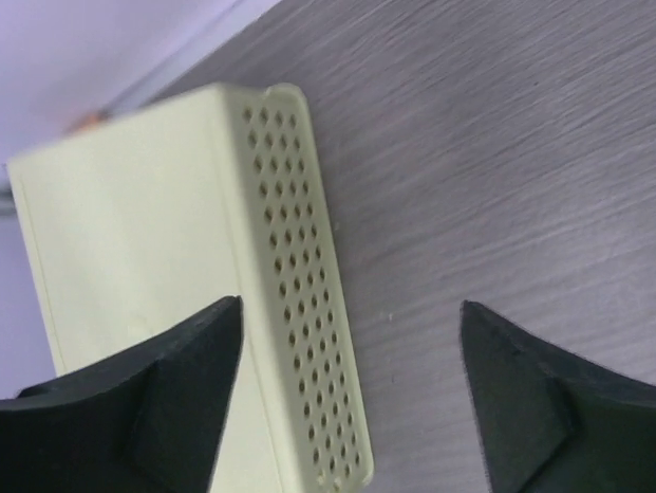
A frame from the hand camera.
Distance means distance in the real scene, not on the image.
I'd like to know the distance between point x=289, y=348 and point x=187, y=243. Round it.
about 0.08m
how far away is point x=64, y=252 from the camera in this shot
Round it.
about 0.31m
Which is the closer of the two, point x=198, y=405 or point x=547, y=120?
point x=198, y=405
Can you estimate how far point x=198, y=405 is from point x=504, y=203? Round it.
about 0.22m
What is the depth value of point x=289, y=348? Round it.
about 0.27m
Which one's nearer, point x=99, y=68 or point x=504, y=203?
point x=504, y=203
